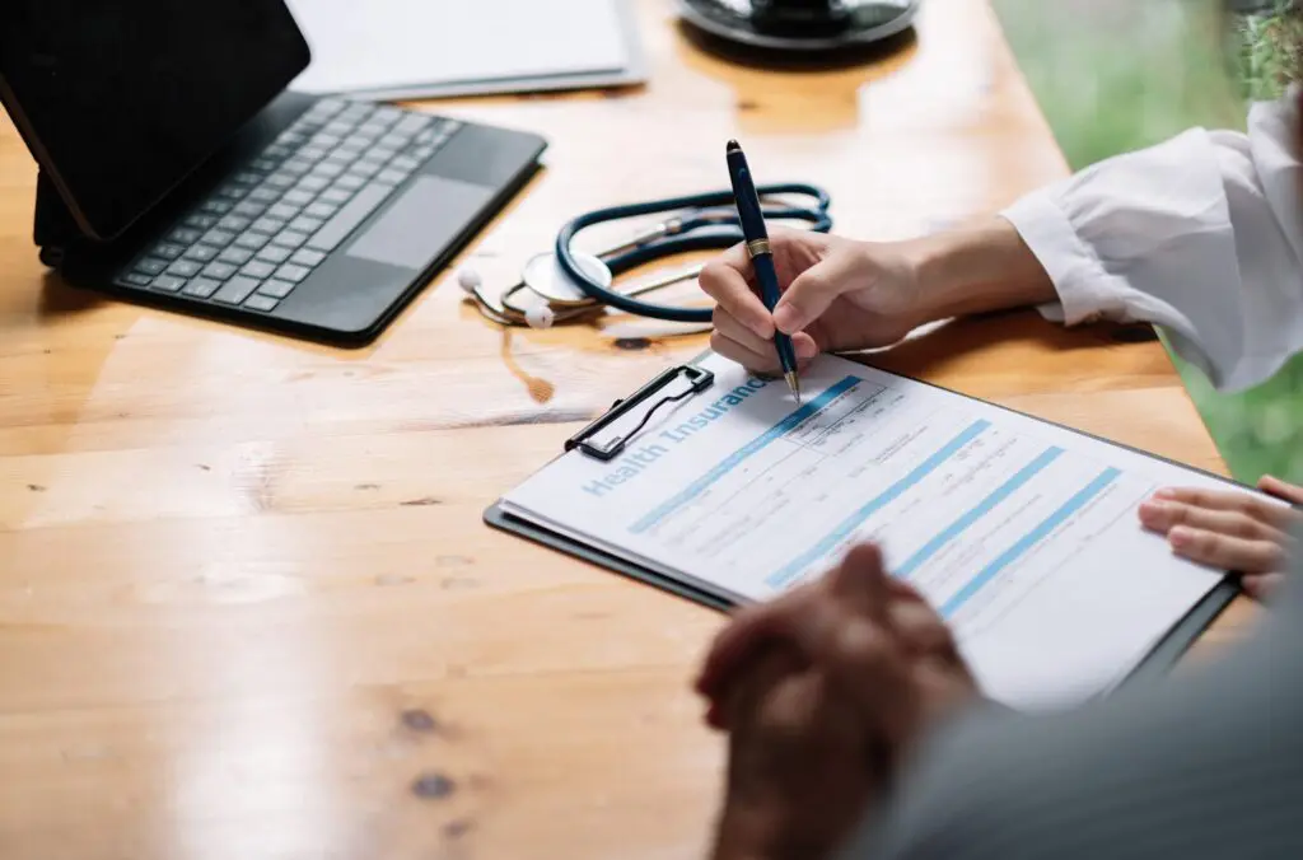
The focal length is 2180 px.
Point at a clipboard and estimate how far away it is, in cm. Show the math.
Position in the image: (713, 601)
Endpoints: (489, 506), (1240, 590)
Apparent size = √((1240 - 489)² + (590 - 506)²) = 756 px
Physical size ≈ 34.3 cm
Distance from the camera = focal length · physical size / apparent size = 2180 · 34.3 / 756 = 98.9 cm
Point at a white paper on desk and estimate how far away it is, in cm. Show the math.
Position in the image: (900, 491)
Endpoints: (555, 461), (1217, 580)
Apparent size = √((1217 - 555)² + (580 - 461)²) = 673 px
Physical size ≈ 31.1 cm
Distance from the camera = focal length · physical size / apparent size = 2180 · 31.1 / 673 = 100.7 cm
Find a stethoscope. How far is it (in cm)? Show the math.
Position in the image: (598, 272)
Endpoints: (481, 309), (827, 195)
Apparent size = √((827 - 481)² + (309 - 195)²) = 364 px
Physical size ≈ 20.2 cm
Distance from the camera = focal length · physical size / apparent size = 2180 · 20.2 / 364 = 121.0 cm
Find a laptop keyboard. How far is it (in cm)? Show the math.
Position in the image: (288, 206)
Endpoints: (118, 284), (426, 115)
Apparent size = √((426 - 118)² + (284 - 115)²) = 351 px
Physical size ≈ 19.9 cm
Distance from the camera = focal length · physical size / apparent size = 2180 · 19.9 / 351 = 123.6 cm
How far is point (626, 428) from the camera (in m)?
1.07
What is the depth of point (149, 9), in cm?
121.5
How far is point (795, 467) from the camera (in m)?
1.03
